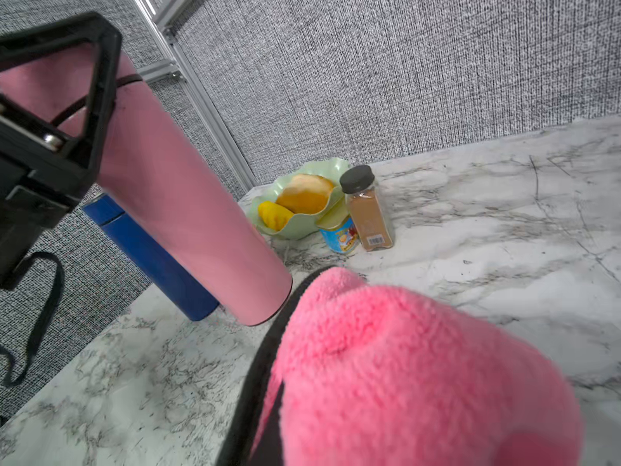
The distance from the camera to pixel column 559, row 324 comes out to 0.204 m.
The estimated depth of pixel column 322, row 51 from the camera is 0.539 m.
From the viewpoint of this photo, pixel column 484, row 163 is 0.405 m away.
Pixel column 384, row 219 has a depth from the camera of 0.337 m.
Comparing how far pixel column 255, row 155 and pixel column 70, row 268 are from the camera, the farther is pixel column 255, row 155.
Pixel column 247, row 137 lies at roughly 0.825 m from the camera.
